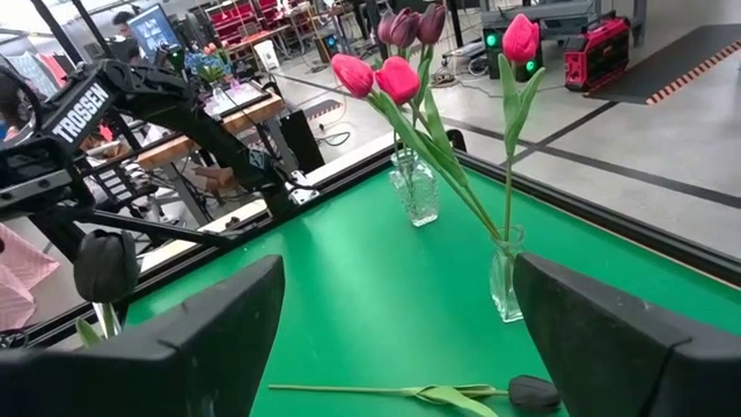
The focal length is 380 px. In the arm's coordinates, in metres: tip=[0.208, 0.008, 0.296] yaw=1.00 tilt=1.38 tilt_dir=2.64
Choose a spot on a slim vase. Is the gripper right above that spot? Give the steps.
Slim vase: pixel (503, 282)
Going straight down, the gripper lands: below the image
Offset right in the image: about 0.056 m
Offset up in the image: about 0.249 m
Image right, in the arm's axes = (cos(yaw), sin(yaw)) = (cos(1.00), sin(1.00)) = (0.540, 0.841)
Image up, in the arm's axes = (-sin(yaw), cos(yaw)) = (-0.841, 0.540)
Move = offset right * image right + offset up * image up = 0.056 * (0.540, 0.841) + 0.249 * (-0.841, 0.540) = (-0.179, 0.182) m
Goal = tip + move = (0.208, 0.008) + (-0.179, 0.182) = (0.029, 0.190) m
Distance to move = sqrt((-0.179)^2 + 0.182^2) = 0.255 m
Lined up (within 0.02 m)? 0.255 >= 0.02, so no
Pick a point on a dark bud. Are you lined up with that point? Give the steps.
Dark bud: pixel (107, 266)
Going straight down, the gripper lands: below the image
Offset right in the image: about -0.196 m
Offset up in the image: about 0.099 m
Image right, in the arm's axes = (cos(yaw), sin(yaw)) = (cos(1.00), sin(1.00)) = (0.540, 0.841)
Image up, in the arm's axes = (-sin(yaw), cos(yaw)) = (-0.841, 0.540)
Move = offset right * image right + offset up * image up = -0.196 * (0.540, 0.841) + 0.099 * (-0.841, 0.540) = (-0.189, -0.111) m
Goal = tip + move = (0.208, 0.008) + (-0.189, -0.111) = (0.019, -0.103) m
Distance to move = sqrt((-0.189)^2 + (-0.111)^2) = 0.219 m
Lined up (within 0.02 m)? 0.219 >= 0.02, so no
